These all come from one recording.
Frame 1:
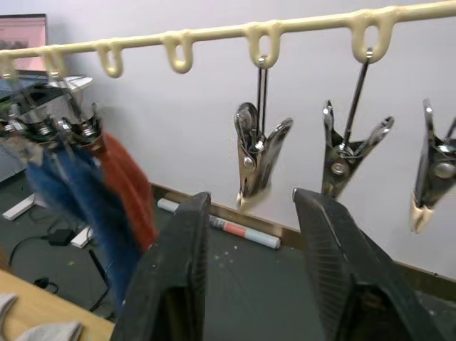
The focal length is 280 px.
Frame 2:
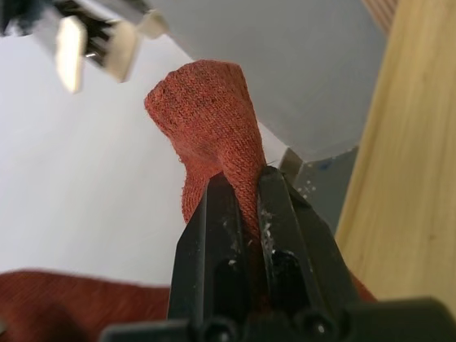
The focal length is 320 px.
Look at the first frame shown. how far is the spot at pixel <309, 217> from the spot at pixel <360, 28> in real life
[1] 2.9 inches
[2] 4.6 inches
1
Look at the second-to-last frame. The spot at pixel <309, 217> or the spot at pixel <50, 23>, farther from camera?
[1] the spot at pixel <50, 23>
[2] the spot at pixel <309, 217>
1
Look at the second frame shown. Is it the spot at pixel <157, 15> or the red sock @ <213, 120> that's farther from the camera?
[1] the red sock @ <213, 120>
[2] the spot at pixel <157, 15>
2
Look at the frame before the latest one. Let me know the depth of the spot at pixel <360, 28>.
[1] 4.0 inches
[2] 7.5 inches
1
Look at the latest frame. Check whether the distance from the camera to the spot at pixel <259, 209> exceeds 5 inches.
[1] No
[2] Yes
1
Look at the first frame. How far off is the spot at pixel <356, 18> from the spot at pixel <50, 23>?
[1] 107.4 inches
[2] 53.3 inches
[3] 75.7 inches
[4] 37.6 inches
2
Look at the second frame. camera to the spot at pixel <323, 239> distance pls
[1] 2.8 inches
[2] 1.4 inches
1
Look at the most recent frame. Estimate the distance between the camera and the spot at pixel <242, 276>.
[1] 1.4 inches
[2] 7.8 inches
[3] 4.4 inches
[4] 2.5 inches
4
